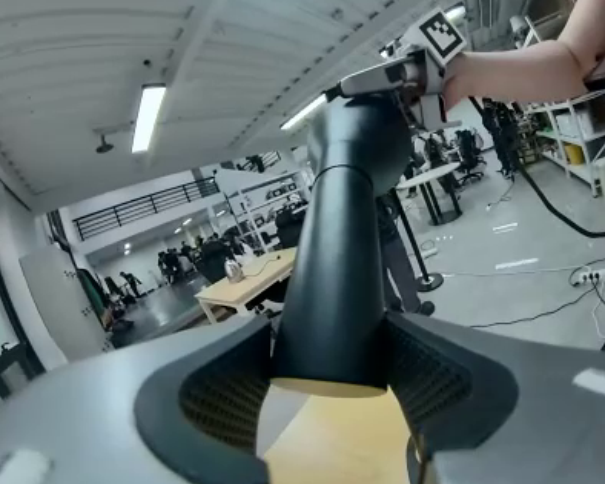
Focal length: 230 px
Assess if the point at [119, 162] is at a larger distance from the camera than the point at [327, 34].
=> Yes.
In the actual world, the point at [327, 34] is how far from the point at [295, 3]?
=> 0.77 meters.
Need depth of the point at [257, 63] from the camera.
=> 2.19 meters.
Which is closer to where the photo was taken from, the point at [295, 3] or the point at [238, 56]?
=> The point at [295, 3].
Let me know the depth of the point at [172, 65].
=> 1.57 meters.
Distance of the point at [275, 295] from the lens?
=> 2.30 meters.
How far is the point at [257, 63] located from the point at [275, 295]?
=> 2.60 meters.
